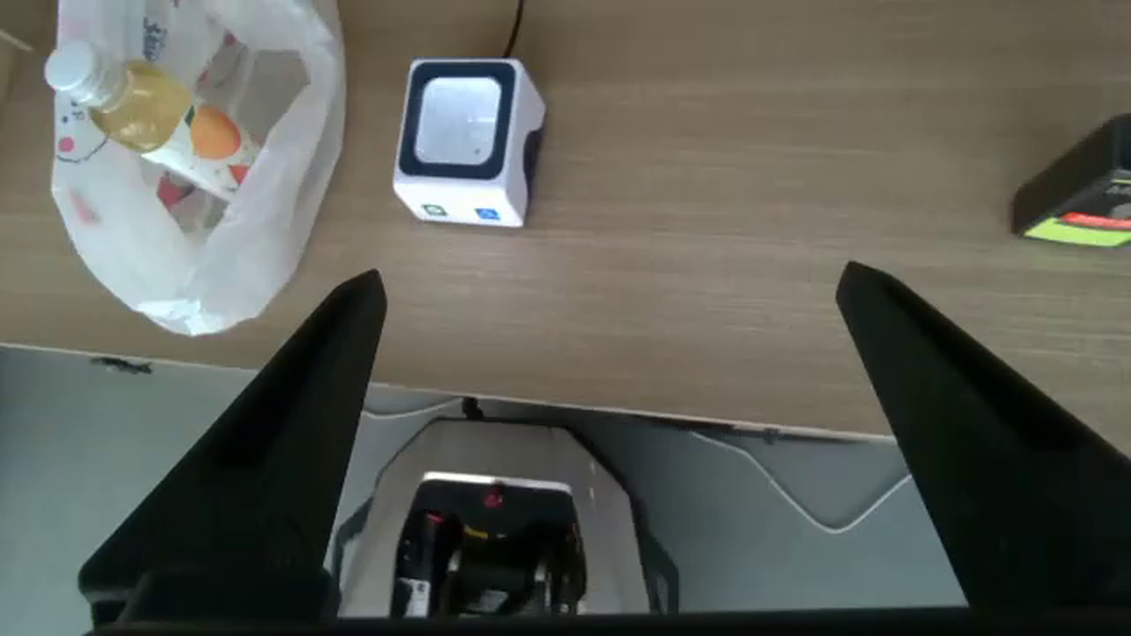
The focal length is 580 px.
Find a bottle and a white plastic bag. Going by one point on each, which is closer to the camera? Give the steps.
Bottle: at (151, 115), depth ≈ 39.2 cm
White plastic bag: at (174, 237), depth ≈ 47.5 cm
Compare the depths: 39.2 < 47.5
Answer: bottle
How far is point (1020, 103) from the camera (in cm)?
39.9
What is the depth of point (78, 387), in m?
1.438
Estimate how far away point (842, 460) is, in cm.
103.2
